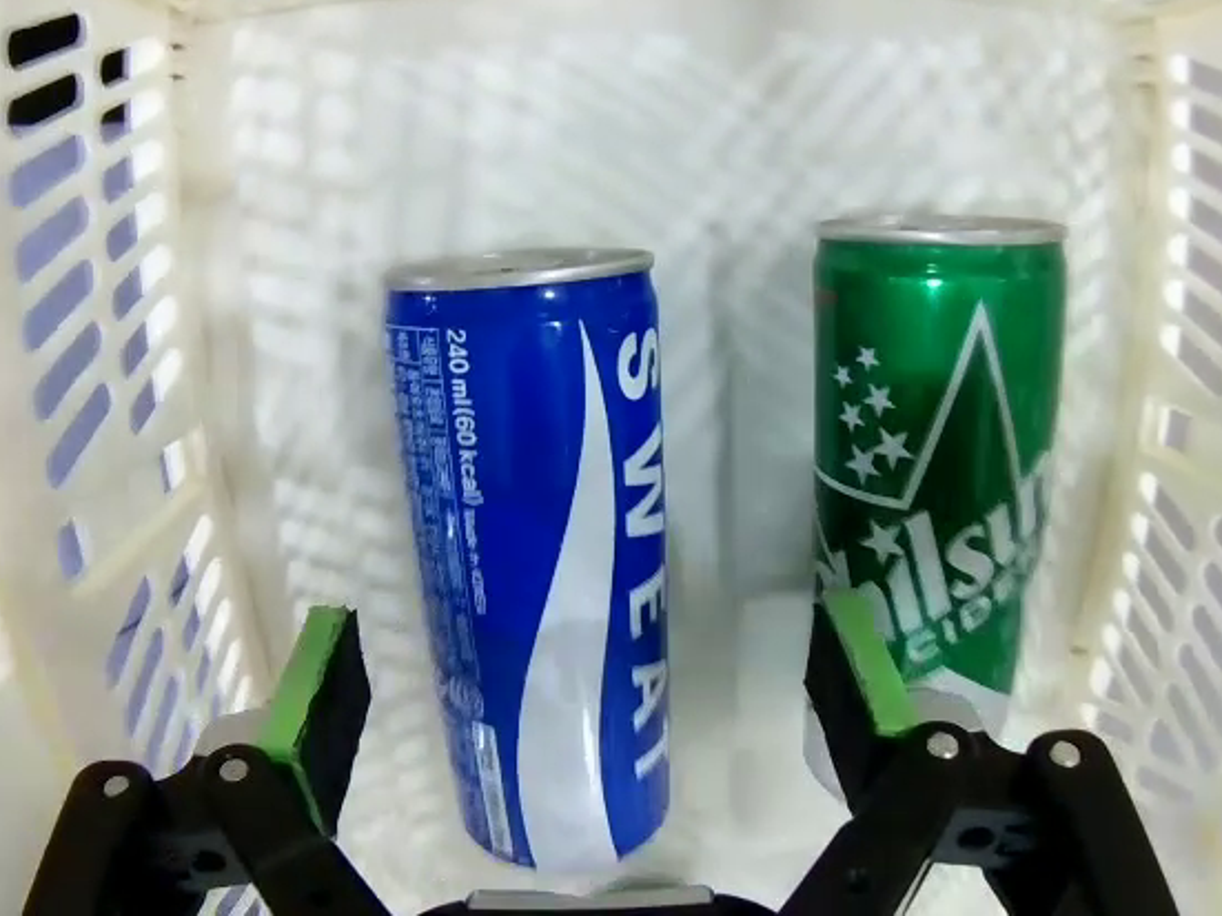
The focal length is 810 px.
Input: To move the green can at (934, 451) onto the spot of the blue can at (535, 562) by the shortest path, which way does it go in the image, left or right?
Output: left
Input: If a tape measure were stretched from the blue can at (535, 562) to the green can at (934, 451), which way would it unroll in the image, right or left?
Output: right
